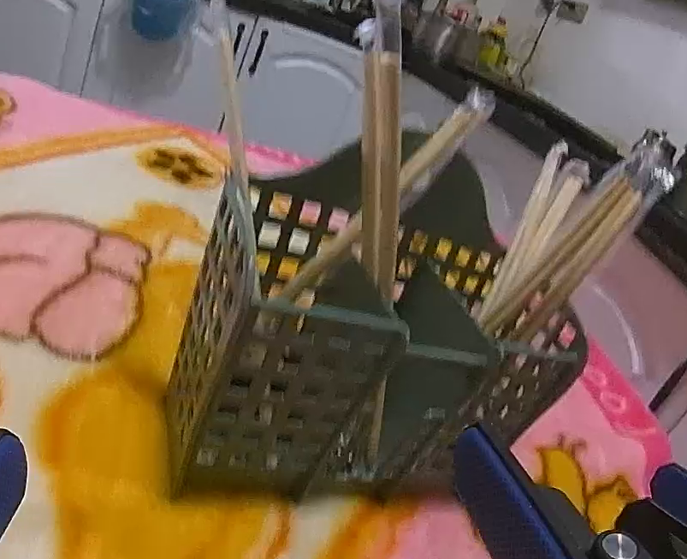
Q1. Please report the distance between the lens and the spot at <393, 510>.
(A) 0.401 meters
(B) 0.252 meters
A1. B

Q2. Which is farther out, the spot at <592, 517> or the spot at <140, 86>?
(A) the spot at <592, 517>
(B) the spot at <140, 86>
A2. B

Q3. farther from camera: the spot at <559, 59> or the spot at <509, 268>?
(A) the spot at <509, 268>
(B) the spot at <559, 59>
A3. B

Q4. what is distance of the spot at <453, 269> to the camera
(A) 0.275 meters
(B) 0.557 meters
(C) 1.128 meters
(D) 2.283 meters
A4. A

Q5. Calculate the distance from the spot at <559, 59> to the spot at <429, 458>.
(A) 6.659 meters
(B) 0.871 meters
(C) 1.716 meters
(D) 3.380 meters
A5. C

Q6. Range to the spot at <429, 458>?
(A) 0.248 meters
(B) 0.461 meters
(C) 1.596 meters
(D) 0.858 meters
A6. A

Q7. how far is it the spot at <592, 517> to the spot at <453, 269>
(A) 0.210 meters
(B) 0.382 meters
(C) 0.116 meters
(D) 0.694 meters
A7. A

